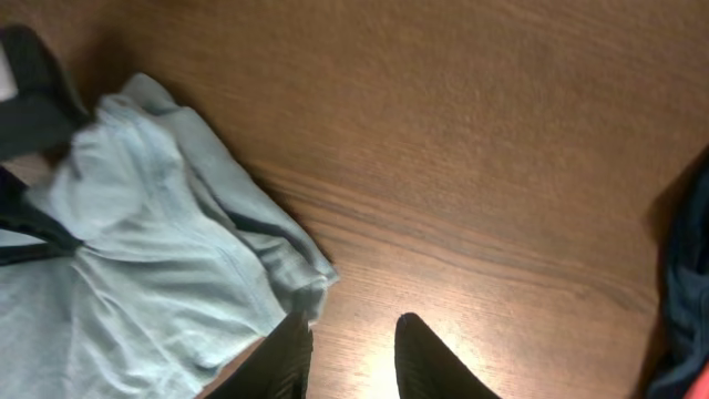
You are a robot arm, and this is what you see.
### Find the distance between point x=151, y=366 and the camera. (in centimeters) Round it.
23

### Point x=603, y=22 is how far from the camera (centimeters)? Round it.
25

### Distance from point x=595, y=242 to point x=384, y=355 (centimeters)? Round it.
18

